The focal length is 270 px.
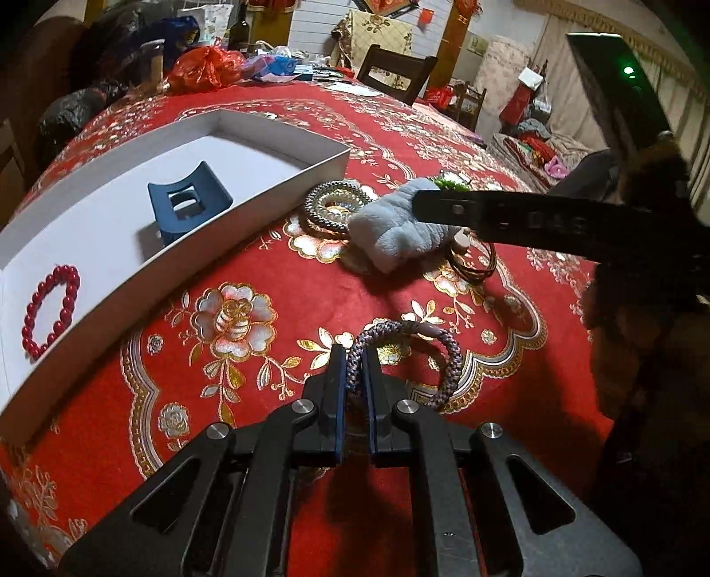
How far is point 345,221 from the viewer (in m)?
0.195

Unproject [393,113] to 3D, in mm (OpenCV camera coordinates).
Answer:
(91, -379, 494)

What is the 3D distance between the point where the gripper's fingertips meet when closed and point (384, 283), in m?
0.060

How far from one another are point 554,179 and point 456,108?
4.810 feet

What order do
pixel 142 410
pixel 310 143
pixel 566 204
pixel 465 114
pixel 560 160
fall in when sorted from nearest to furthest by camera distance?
1. pixel 566 204
2. pixel 142 410
3. pixel 310 143
4. pixel 560 160
5. pixel 465 114

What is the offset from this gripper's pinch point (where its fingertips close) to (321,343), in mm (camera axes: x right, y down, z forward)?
(-15, -8, 6)

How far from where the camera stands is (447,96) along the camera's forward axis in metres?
2.554

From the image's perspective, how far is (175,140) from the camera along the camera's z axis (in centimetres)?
24.1

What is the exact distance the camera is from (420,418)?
7.2 centimetres

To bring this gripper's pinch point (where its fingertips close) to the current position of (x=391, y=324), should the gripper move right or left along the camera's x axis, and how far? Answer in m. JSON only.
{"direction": "right", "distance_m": 0.021}

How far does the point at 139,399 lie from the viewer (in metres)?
0.094

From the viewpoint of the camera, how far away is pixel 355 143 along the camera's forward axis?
1.044 ft

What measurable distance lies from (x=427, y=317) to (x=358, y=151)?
0.767 feet

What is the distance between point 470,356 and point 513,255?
0.137 metres

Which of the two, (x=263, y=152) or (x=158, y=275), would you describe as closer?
(x=158, y=275)

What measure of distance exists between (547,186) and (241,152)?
2.657 metres

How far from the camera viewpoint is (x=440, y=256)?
0.659 ft

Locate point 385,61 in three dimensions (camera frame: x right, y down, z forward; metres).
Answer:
(0.131, -0.858, 0.756)

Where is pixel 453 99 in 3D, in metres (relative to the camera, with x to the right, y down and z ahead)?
(1.250, -2.329, 2.575)

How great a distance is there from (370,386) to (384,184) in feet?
0.704

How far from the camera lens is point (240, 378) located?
0.116 meters

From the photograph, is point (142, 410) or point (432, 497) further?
point (142, 410)

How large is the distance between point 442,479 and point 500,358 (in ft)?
0.417

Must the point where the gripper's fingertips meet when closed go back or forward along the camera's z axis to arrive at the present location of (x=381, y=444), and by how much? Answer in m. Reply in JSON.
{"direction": "back", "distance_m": 0.063}

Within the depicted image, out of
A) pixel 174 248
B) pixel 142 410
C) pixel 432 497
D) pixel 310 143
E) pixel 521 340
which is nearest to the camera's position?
pixel 432 497

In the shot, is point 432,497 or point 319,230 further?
point 319,230

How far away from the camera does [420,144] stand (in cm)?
37.7
